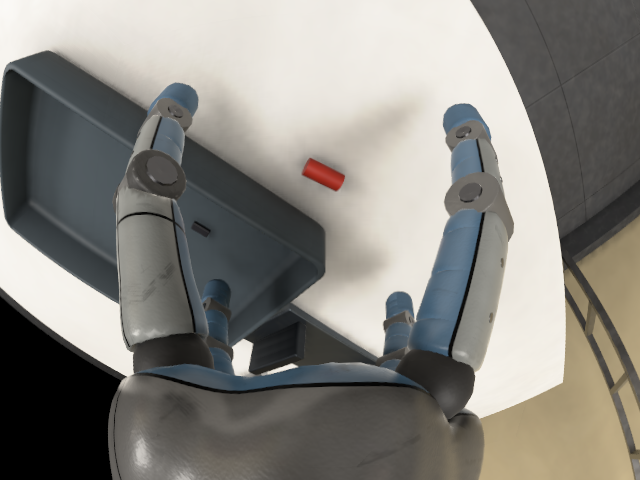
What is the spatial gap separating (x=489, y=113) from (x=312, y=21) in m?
0.099

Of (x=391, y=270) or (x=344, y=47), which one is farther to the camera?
(x=391, y=270)

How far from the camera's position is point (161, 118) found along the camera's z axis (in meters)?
0.068

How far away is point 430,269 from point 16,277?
1.624 ft

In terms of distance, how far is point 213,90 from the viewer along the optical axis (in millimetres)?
121

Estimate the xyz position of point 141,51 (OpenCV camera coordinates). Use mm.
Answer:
(-89, -94, 104)

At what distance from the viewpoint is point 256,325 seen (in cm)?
18.4

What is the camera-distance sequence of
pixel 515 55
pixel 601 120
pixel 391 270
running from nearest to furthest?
1. pixel 391 270
2. pixel 515 55
3. pixel 601 120

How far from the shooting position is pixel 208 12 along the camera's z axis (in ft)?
0.314

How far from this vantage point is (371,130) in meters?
0.135

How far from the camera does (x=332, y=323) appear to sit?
0.790 ft

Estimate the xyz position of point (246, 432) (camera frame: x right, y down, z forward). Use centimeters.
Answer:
(-0.9, 2.3, 2.8)

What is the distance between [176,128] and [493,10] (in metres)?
0.964

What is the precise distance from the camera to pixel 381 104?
0.412 feet

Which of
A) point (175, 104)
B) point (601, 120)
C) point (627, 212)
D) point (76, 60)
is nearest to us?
point (175, 104)

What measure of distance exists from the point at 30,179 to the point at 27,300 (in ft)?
0.945

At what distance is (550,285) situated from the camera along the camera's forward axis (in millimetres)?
211

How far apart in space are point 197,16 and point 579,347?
1.488 meters

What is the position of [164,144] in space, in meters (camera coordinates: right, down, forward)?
(-0.040, -0.024, 0.064)

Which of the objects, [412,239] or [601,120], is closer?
[412,239]

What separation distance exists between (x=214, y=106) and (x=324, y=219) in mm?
89

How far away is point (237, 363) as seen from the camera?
30.3 centimetres

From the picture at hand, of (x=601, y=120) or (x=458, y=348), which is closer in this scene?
(x=458, y=348)
